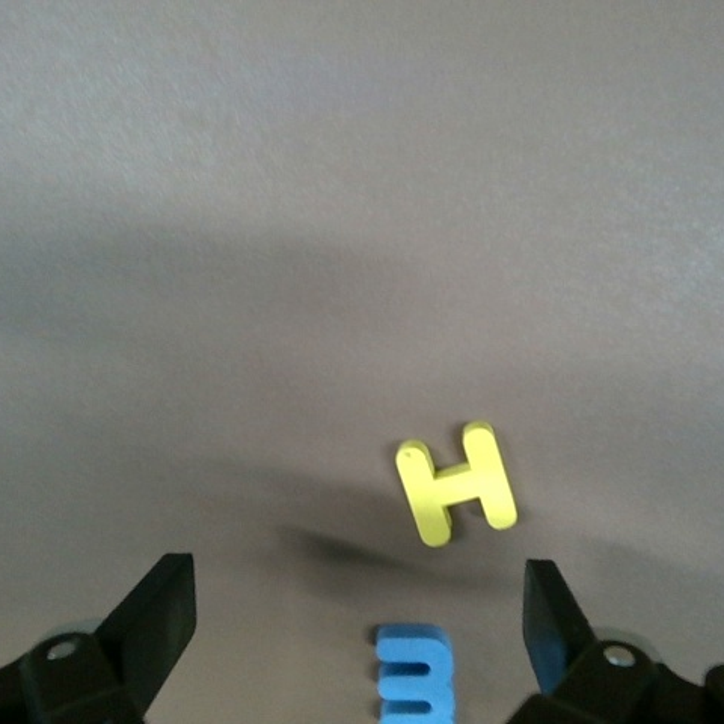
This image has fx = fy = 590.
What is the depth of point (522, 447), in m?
0.174
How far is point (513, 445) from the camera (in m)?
0.174
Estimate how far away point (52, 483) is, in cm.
18.6
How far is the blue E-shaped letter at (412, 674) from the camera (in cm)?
18.9
